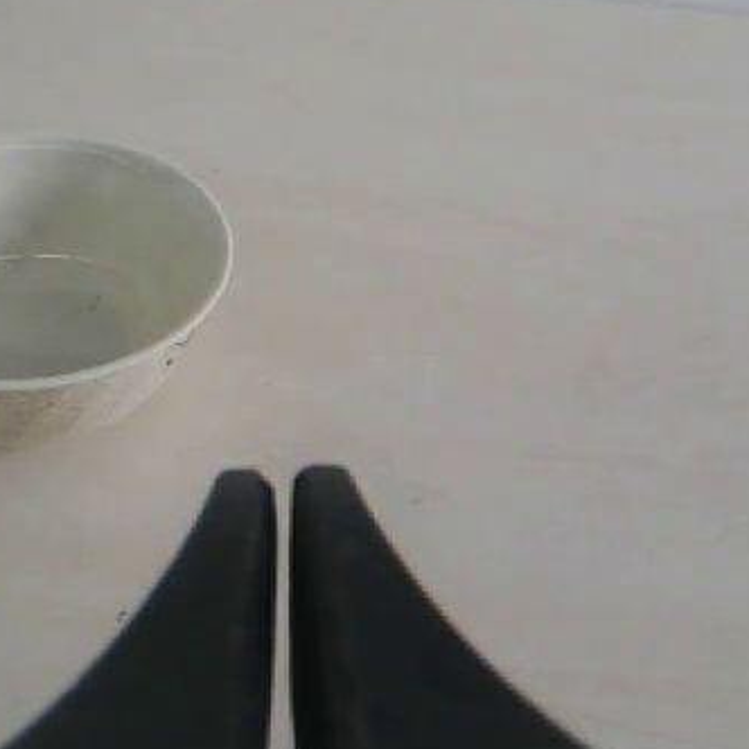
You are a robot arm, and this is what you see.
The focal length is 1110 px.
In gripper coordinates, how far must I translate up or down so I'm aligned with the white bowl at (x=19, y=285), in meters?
The gripper's vertical error to the white bowl at (x=19, y=285), expressed in its own frame, is 0.079 meters down.
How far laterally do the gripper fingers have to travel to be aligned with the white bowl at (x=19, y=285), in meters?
0.095 meters left to line up with the white bowl at (x=19, y=285).
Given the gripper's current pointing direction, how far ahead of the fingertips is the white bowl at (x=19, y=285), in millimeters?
That'd be 269 millimeters.
